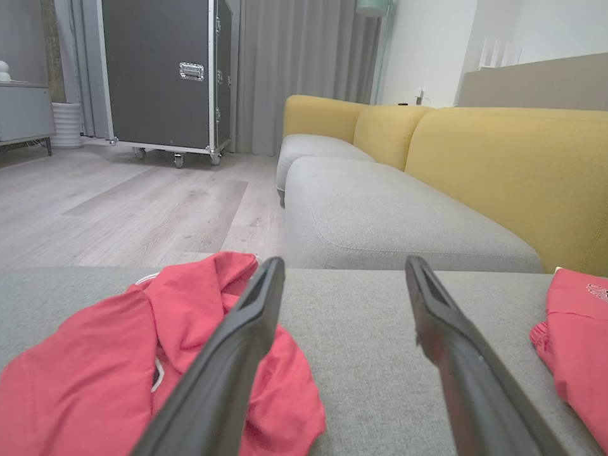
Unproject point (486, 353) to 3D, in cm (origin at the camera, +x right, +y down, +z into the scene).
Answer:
(4.2, 2.9, 6.6)

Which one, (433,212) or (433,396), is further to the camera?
(433,212)

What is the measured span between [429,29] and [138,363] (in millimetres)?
2521

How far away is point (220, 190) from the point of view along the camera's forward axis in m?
2.01

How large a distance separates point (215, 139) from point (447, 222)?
2107 millimetres

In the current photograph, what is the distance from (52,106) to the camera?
249.6 cm

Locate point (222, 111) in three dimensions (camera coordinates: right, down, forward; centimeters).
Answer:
(-65.3, -95.2, 266.5)

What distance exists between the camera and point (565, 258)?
25.23 inches

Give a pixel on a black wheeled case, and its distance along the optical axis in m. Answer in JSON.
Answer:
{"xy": [158, 69], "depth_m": 2.205}

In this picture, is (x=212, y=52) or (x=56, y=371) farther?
(x=212, y=52)

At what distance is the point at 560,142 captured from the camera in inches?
27.22

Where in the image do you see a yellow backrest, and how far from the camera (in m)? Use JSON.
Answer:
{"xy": [539, 171], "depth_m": 0.737}

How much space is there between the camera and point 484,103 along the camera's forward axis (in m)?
1.46

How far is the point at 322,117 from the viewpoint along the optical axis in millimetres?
2625

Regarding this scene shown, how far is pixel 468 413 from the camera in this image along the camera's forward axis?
59 mm

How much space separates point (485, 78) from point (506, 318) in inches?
62.03

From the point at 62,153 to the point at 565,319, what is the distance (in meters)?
3.06

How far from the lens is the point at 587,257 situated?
607mm

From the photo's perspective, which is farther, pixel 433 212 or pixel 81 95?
pixel 81 95
